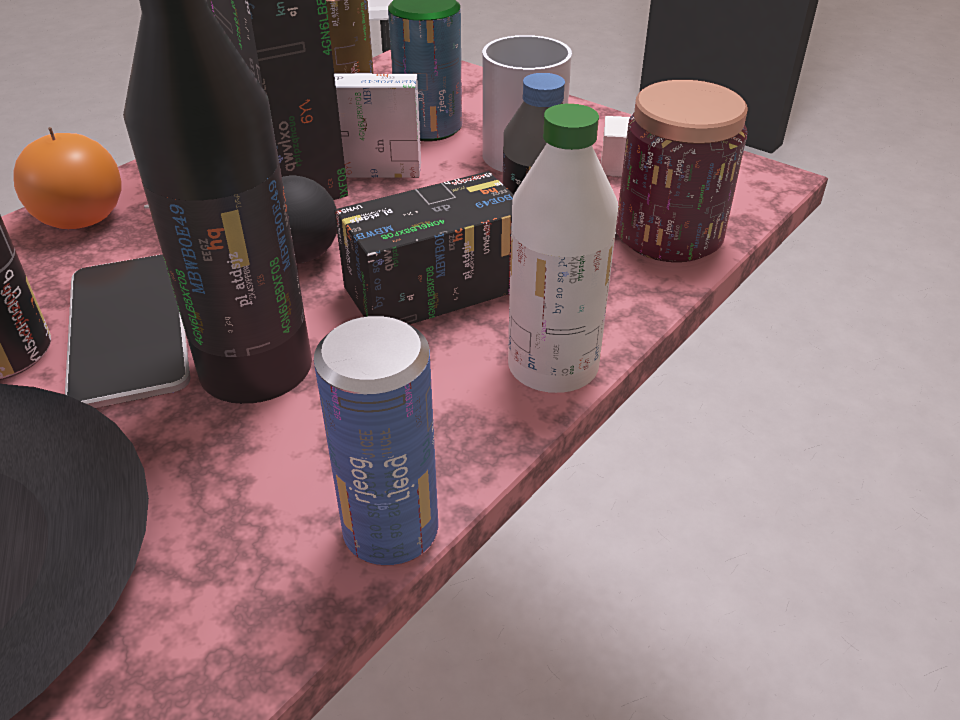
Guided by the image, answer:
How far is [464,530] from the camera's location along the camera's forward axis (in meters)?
0.480

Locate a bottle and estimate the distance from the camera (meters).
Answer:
[561, 257], 0.495 meters

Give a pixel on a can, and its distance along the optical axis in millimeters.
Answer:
(432, 59), 780 millimeters

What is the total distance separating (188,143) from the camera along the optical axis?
438 mm

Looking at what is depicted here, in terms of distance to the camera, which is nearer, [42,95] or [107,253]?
[107,253]

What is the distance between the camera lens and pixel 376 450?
1.307ft

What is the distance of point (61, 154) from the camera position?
669 millimetres

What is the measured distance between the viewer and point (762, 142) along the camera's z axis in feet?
7.760

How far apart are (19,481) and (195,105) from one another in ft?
0.805

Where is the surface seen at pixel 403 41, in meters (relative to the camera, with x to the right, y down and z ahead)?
(-0.069, -0.287, 0.774)

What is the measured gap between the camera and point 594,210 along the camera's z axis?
484 mm

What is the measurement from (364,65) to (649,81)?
1.789 metres

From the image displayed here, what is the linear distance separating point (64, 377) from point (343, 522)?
0.252 meters

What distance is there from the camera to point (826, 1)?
3310mm

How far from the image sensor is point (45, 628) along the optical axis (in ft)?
1.378

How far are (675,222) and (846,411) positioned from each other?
111.0cm

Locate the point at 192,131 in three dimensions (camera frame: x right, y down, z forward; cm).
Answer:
(-14.6, -11.6, 43.5)

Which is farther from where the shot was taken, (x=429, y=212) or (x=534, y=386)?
(x=429, y=212)

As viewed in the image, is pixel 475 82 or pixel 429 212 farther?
pixel 475 82
